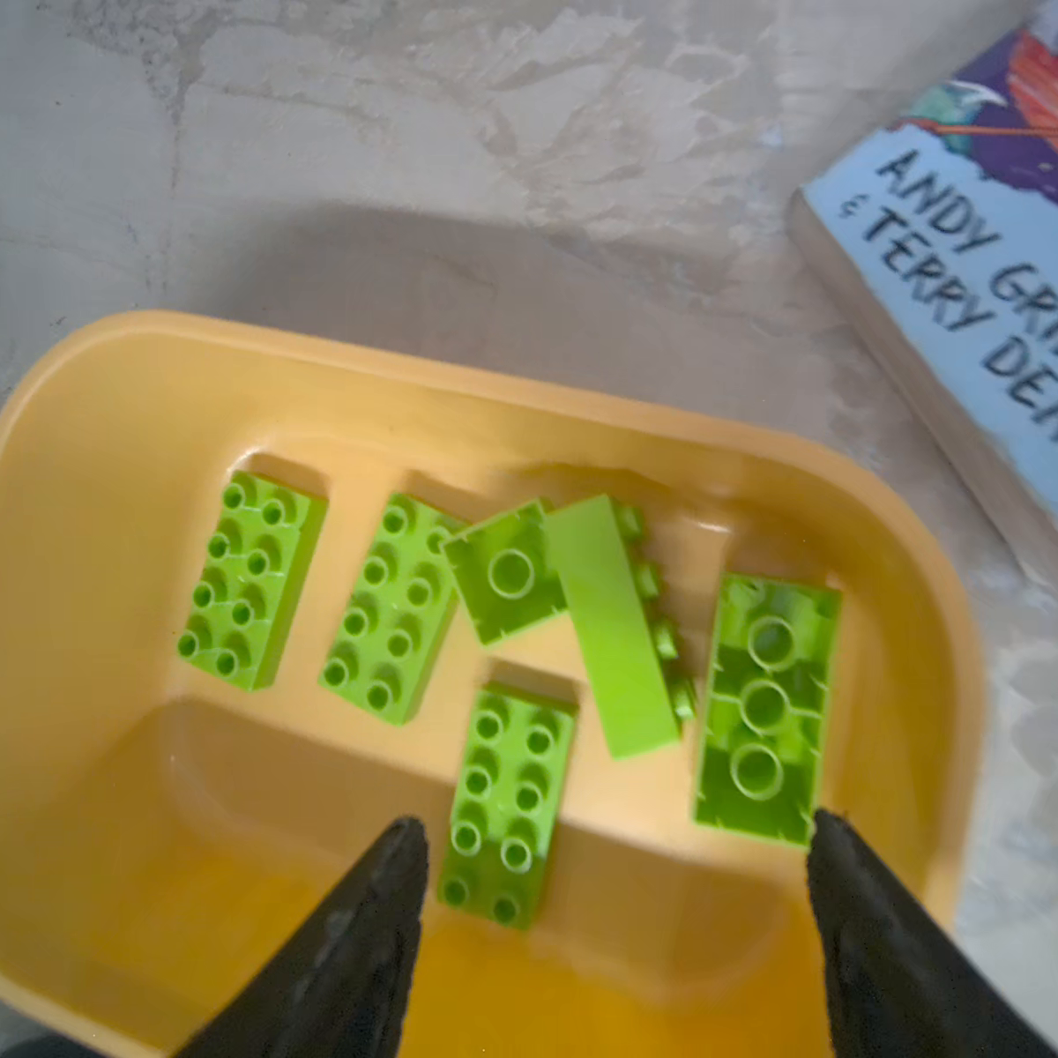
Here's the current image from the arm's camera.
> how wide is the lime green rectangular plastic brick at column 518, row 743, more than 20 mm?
Yes.
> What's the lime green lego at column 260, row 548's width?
Just about 34 mm.
